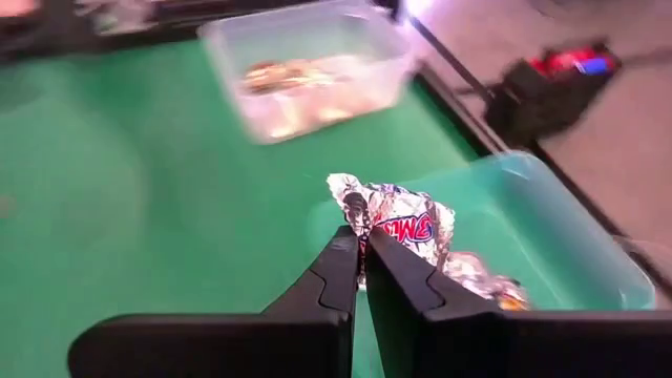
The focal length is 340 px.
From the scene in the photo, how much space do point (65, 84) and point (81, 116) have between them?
0.055 meters

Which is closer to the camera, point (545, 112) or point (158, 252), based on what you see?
point (158, 252)

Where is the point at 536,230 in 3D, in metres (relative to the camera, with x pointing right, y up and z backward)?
(0.160, -0.033, -0.271)

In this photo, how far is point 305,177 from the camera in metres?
0.306

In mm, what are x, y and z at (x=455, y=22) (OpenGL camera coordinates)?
(763, 1051, -2155)

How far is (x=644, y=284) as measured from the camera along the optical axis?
20.5 centimetres

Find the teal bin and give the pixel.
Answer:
(588, 252)

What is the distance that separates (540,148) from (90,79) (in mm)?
1698

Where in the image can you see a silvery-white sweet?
[404, 223]

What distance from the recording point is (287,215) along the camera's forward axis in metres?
0.282

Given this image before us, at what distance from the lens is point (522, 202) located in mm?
276

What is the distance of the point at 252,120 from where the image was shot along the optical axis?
0.309 metres

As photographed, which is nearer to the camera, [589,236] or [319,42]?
[589,236]

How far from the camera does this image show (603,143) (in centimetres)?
161.6

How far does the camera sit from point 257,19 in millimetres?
348

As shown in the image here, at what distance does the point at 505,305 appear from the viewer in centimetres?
23.9

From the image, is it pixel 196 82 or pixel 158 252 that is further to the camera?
pixel 196 82

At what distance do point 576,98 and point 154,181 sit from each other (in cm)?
163.6

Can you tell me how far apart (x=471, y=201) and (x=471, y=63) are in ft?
6.129
